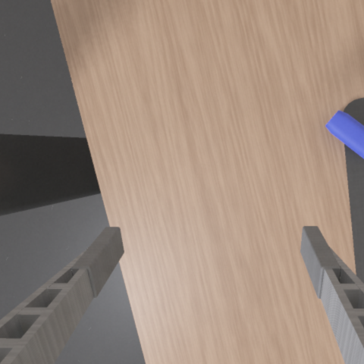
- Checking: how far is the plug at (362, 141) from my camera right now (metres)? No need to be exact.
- 0.16 metres
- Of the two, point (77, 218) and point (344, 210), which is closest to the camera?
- Point (344, 210)
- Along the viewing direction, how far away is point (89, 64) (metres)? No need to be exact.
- 0.25 metres
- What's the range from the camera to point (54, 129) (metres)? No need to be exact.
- 1.11 metres
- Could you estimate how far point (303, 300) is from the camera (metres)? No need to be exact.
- 0.20 metres
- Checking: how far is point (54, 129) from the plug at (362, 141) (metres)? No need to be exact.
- 1.12 metres
